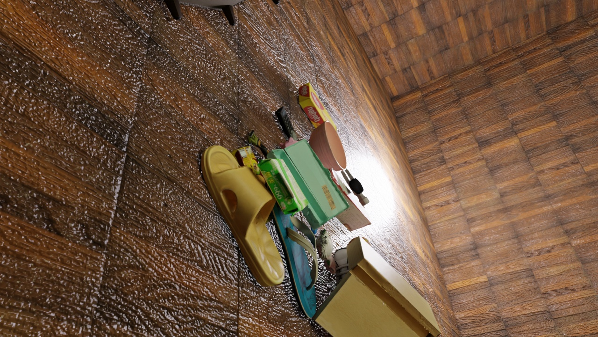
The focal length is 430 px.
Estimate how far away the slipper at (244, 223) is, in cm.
73.6
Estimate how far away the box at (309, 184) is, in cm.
91.7
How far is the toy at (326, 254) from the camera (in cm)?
101.7
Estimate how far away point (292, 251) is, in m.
0.810
